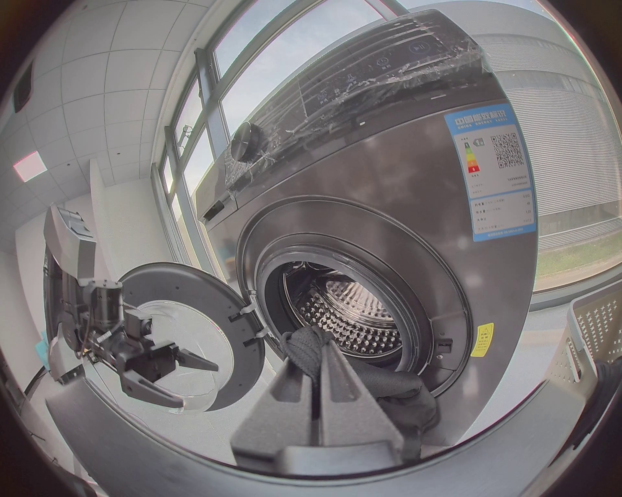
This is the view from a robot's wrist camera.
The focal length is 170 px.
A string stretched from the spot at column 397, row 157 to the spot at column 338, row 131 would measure 6 cm.
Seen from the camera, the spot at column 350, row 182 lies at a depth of 16 cm.
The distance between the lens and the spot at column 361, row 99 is 12 cm.
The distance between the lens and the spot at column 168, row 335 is 28 cm.
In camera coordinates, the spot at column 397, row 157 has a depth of 13 cm.
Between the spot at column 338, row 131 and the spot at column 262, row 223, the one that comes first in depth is the spot at column 338, row 131.
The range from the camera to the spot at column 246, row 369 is 37 cm.
